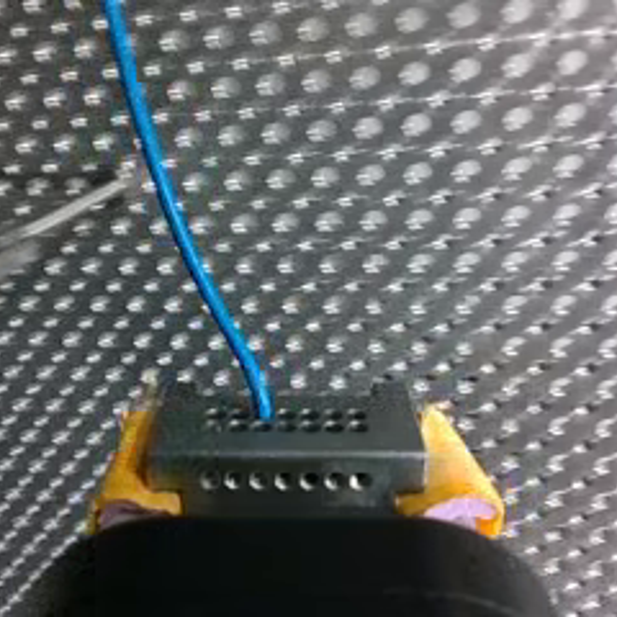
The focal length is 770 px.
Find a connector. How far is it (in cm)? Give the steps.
Pixel: (286, 456)
Edges: (147, 449), (422, 449)
Apparent size = 422 - 147 = 275 px
Real size: about 4.3 cm
Depth = focal length * real size / apparent size = 770 * 4.3 / 275 = 12.0 cm
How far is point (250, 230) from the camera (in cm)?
35.7
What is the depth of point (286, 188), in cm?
34.5
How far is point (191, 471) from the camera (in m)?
0.120
